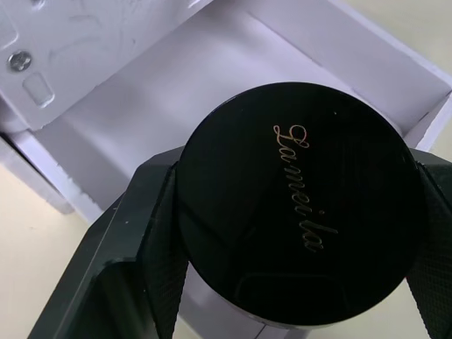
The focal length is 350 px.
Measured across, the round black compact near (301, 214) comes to 0.05 m.
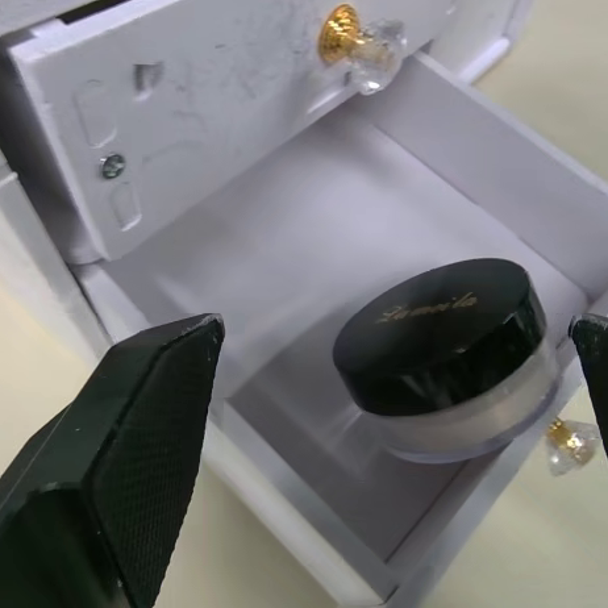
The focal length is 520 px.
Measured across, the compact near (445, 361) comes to 0.05 m.
